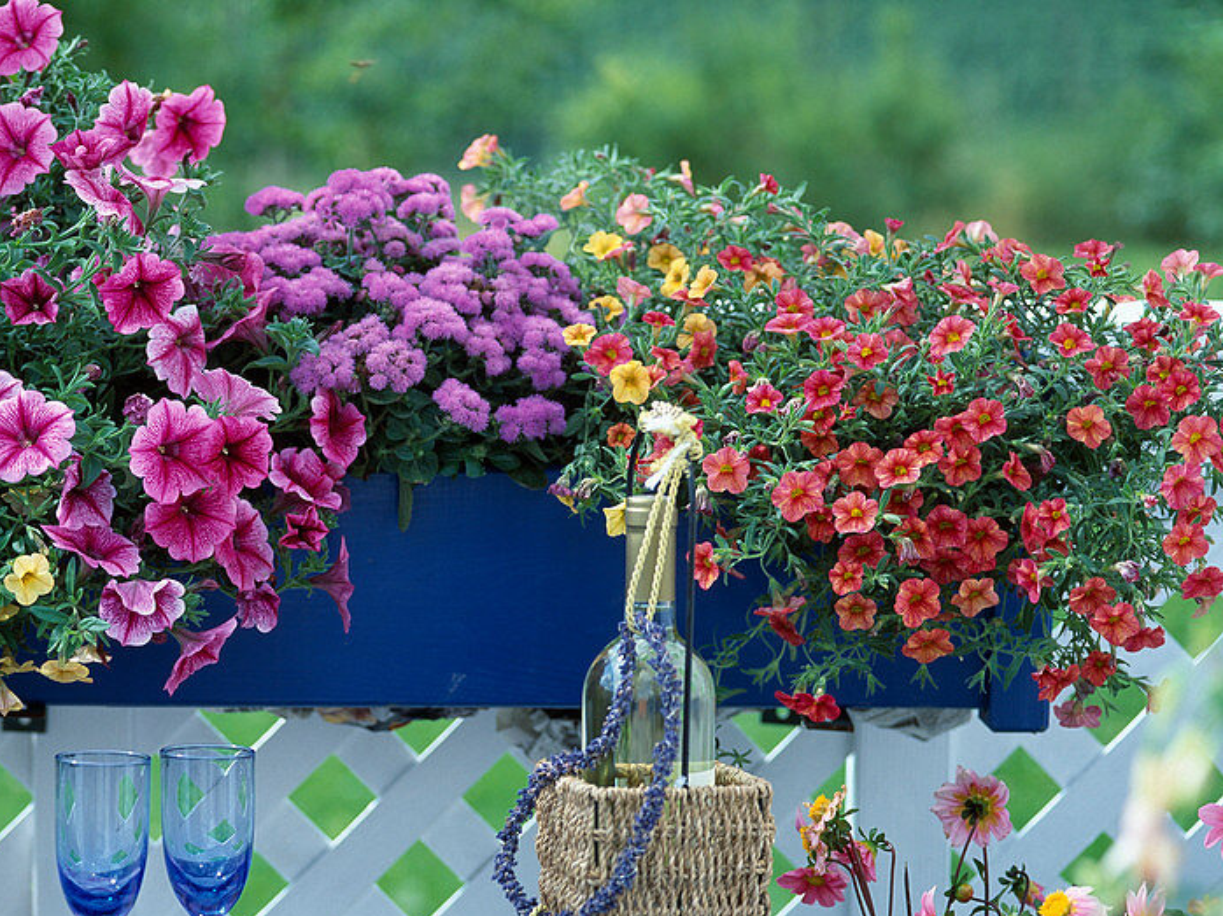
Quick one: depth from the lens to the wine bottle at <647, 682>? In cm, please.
203.6cm

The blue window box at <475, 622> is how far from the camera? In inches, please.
93.8in

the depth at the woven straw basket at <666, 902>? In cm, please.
198.2cm

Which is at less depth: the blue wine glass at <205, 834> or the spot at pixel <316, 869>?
The blue wine glass at <205, 834>

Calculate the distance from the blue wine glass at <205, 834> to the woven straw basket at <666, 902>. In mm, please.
315mm

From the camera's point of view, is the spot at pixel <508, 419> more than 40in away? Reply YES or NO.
YES

